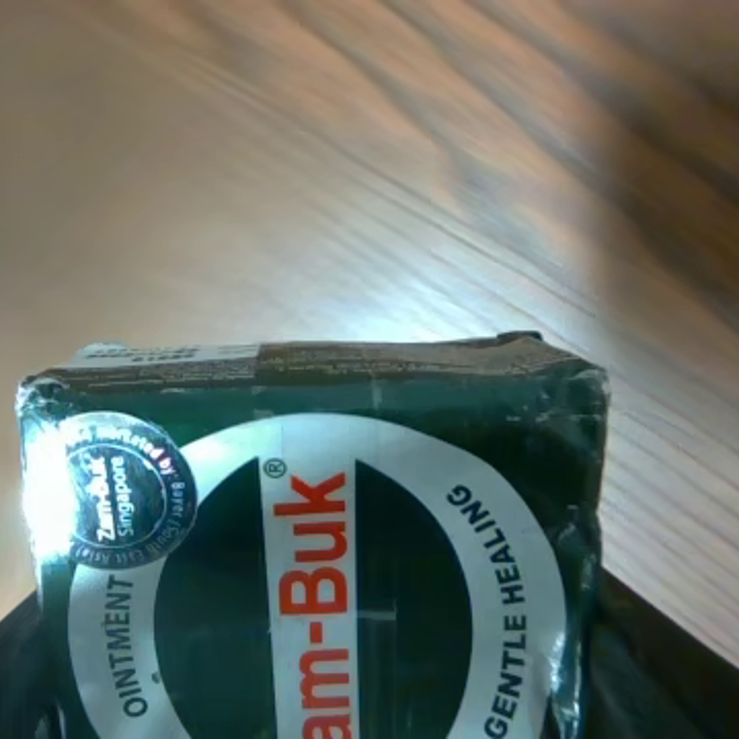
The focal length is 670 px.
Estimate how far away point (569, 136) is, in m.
0.142
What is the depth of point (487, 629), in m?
0.071
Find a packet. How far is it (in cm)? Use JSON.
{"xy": [310, 503], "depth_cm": 6.8}
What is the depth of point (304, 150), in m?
0.177
